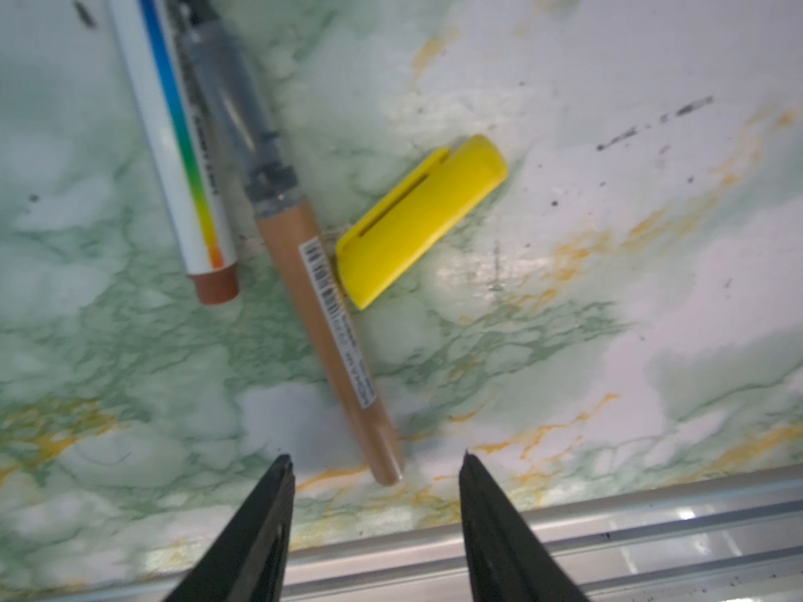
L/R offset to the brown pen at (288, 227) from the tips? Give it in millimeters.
16 mm to the left.
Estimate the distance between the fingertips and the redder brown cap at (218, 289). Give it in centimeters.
Roughly 6.3 cm.
